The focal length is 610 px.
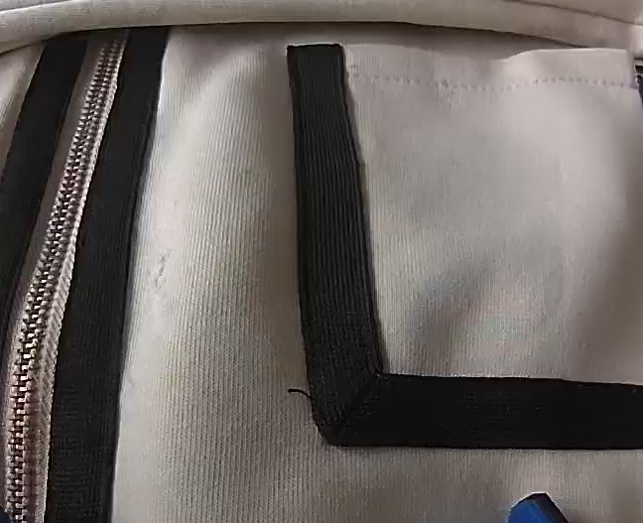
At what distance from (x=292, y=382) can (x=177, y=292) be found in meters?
0.031

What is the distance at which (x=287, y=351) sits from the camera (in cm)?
11.4

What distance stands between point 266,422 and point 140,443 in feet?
0.078

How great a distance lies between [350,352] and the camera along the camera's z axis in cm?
11.6

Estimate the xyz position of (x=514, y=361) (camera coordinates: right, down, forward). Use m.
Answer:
(0.040, 0.019, 0.119)

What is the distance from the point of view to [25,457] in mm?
104

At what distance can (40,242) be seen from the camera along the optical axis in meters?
0.133

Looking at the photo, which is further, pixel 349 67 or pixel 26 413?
pixel 349 67

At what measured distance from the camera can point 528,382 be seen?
0.385 feet

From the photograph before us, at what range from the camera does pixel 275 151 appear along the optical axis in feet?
0.477

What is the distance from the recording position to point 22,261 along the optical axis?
13.0 cm

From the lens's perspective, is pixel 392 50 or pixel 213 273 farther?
pixel 392 50

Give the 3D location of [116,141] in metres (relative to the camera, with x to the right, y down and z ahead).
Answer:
(-0.053, -0.032, 0.152)

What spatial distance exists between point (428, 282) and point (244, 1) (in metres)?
0.101

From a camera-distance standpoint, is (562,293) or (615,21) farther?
(615,21)

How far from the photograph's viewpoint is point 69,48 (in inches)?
6.76

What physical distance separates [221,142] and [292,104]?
0.076 feet
